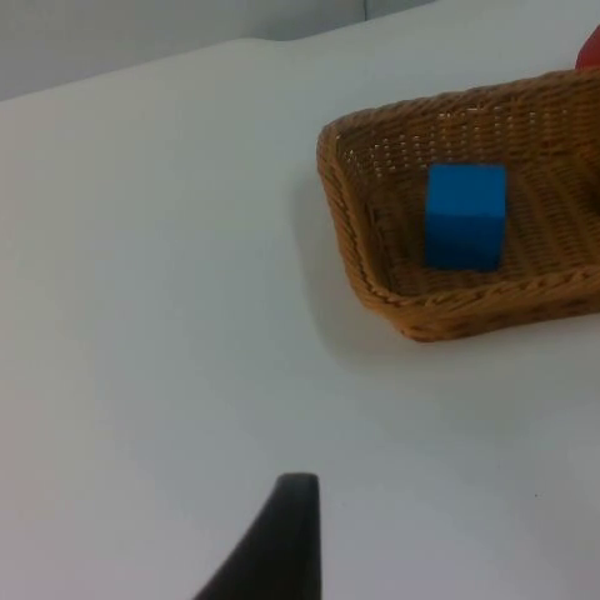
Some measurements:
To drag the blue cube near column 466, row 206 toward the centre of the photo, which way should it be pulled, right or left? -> Left.
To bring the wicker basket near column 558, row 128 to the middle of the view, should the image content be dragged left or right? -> Left.
